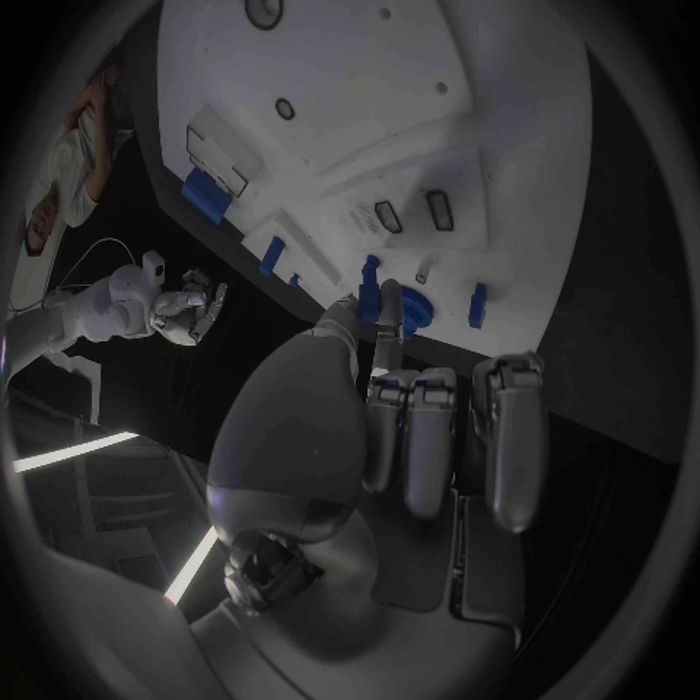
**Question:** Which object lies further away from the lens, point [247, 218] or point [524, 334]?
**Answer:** point [247, 218]

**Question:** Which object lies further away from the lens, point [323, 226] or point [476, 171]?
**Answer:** point [323, 226]

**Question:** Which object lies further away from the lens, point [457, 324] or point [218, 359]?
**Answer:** point [218, 359]

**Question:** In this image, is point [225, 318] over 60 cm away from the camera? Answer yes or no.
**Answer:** yes

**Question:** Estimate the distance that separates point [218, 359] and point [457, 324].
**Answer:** 106.9 cm

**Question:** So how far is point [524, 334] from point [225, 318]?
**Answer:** 111.4 cm

